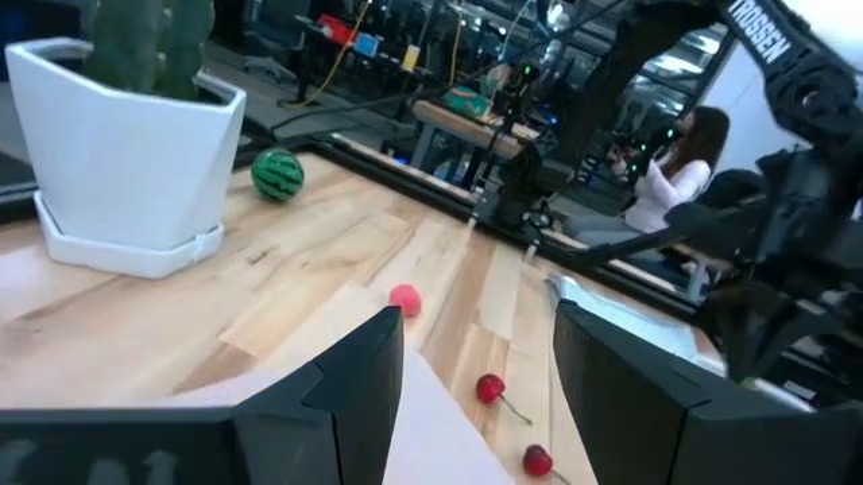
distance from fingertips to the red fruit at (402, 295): 0.321m
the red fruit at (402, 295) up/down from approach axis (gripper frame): down by 0.135m
